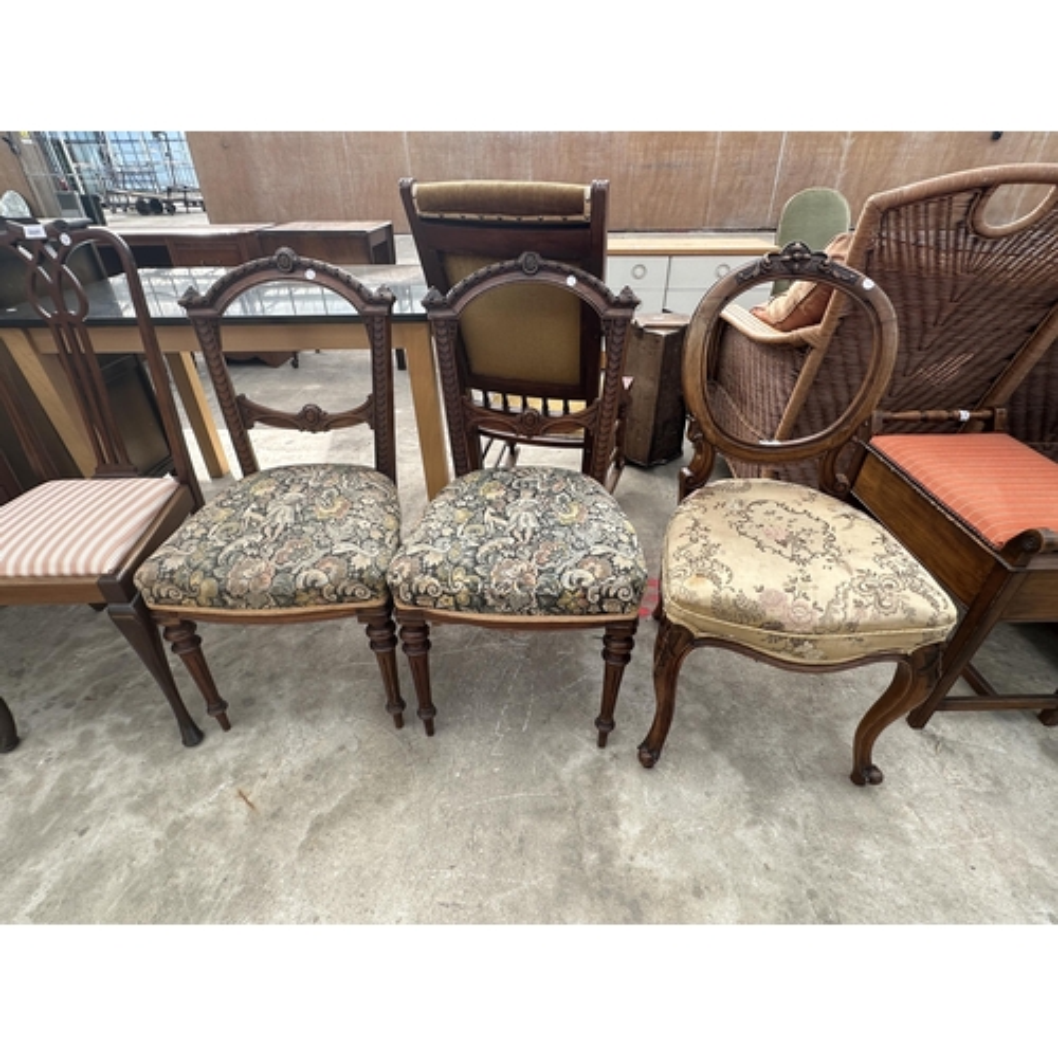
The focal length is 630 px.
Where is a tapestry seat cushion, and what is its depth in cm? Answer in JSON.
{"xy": [796, 576], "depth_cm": 94.7}
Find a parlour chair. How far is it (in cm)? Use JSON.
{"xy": [792, 540], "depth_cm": 101.5}
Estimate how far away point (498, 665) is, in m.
1.33
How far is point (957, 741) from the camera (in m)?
1.18
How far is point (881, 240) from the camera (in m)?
1.09
